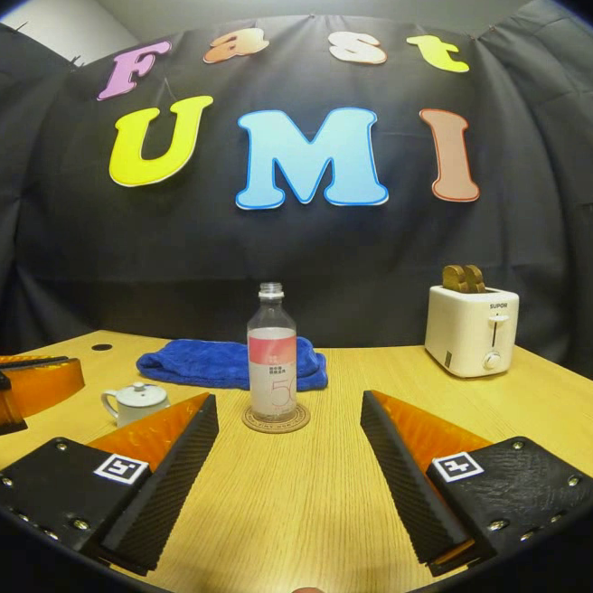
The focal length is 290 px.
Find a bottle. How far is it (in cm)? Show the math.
Position in the image: (272, 343)
Endpoints: (248, 352), (296, 352)
Apparent size = 296 - 248 = 48 px
True size ~ 5.2 cm
Depth = focal length * true size / apparent size = 290 * 5.2 / 48 = 31.4 cm
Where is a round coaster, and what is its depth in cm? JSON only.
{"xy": [268, 427], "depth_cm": 29.7}
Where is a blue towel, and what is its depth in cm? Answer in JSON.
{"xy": [203, 363], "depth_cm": 45.3}
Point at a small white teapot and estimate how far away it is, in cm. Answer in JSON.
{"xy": [144, 400], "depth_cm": 24.3}
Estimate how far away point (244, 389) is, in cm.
40.6
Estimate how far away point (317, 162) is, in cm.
62.0
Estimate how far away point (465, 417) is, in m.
0.272
